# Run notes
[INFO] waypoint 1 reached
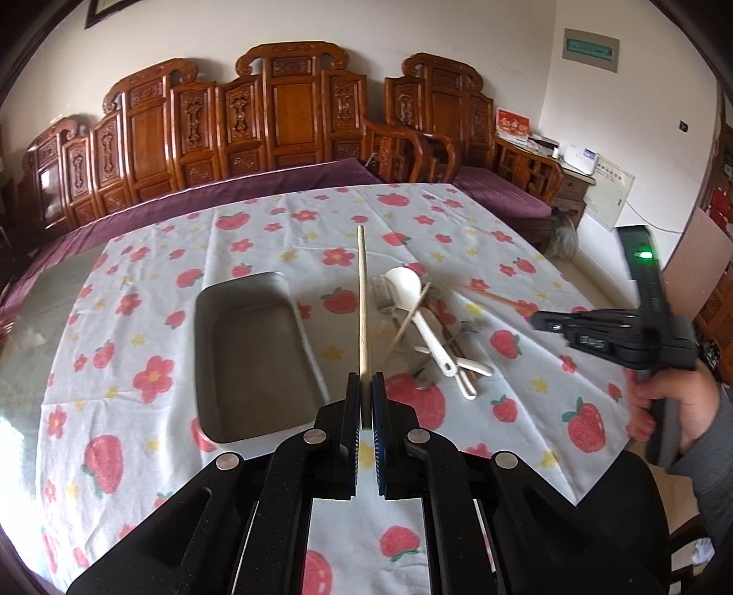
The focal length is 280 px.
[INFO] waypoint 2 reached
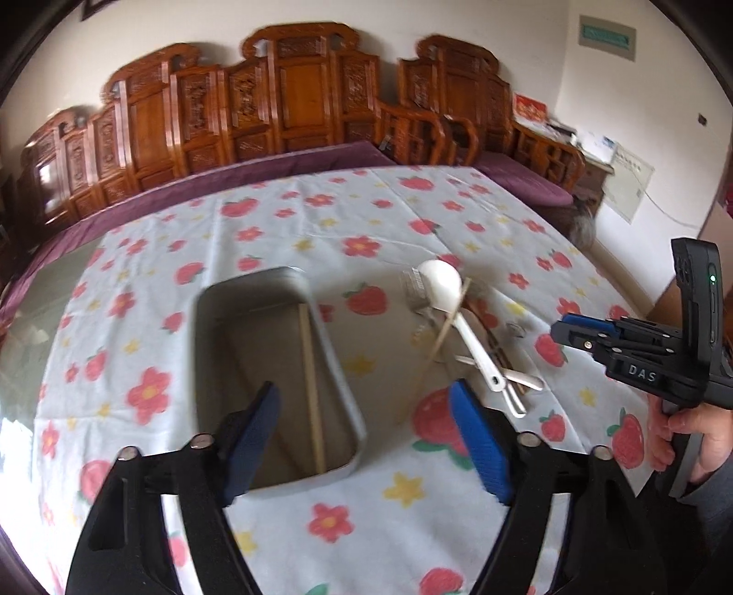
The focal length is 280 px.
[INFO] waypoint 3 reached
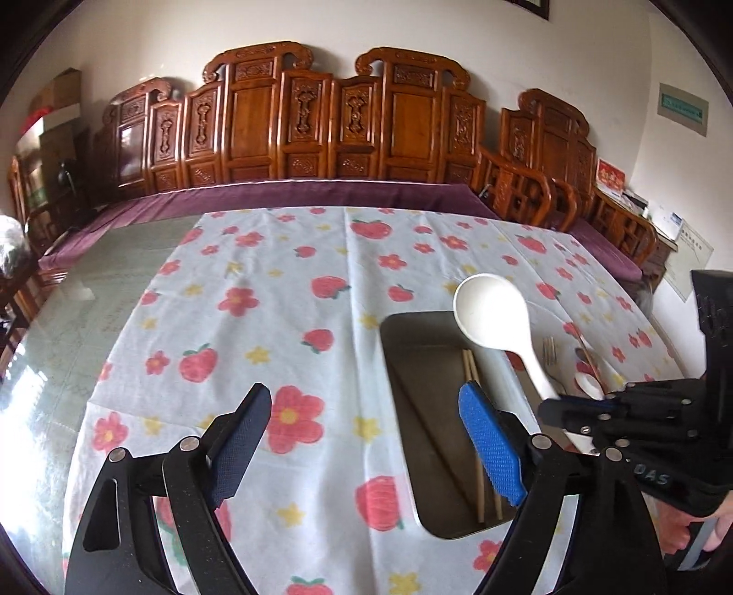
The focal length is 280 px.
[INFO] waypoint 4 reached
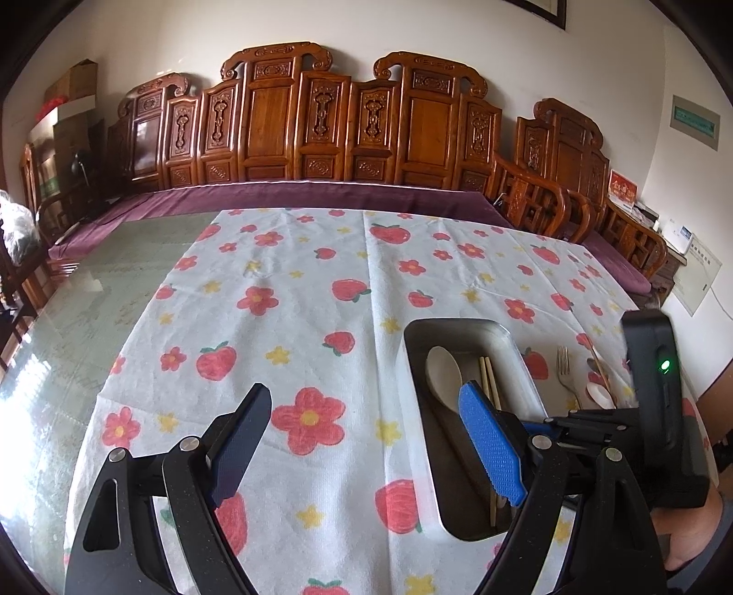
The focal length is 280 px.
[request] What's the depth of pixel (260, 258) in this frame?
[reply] 429 mm.
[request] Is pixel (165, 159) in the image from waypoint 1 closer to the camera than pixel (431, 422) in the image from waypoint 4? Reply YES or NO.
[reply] NO.
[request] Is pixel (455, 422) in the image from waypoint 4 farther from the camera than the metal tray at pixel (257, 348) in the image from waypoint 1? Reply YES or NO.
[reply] NO.
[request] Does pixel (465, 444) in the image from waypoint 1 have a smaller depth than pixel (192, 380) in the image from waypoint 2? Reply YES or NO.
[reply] NO.
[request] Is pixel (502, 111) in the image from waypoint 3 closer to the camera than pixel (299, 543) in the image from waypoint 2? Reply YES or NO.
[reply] NO.
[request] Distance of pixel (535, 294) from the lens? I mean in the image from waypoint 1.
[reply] 440 mm.
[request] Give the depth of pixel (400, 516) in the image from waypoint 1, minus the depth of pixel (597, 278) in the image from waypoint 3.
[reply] -297 mm.
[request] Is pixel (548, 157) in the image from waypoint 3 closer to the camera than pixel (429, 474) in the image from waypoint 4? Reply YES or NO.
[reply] NO.
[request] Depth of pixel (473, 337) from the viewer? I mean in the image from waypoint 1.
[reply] 362 mm.
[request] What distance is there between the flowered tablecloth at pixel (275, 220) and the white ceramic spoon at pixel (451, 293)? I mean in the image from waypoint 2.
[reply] 315 mm.
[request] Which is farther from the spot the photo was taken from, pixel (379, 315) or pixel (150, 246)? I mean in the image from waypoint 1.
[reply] Pixel (150, 246).
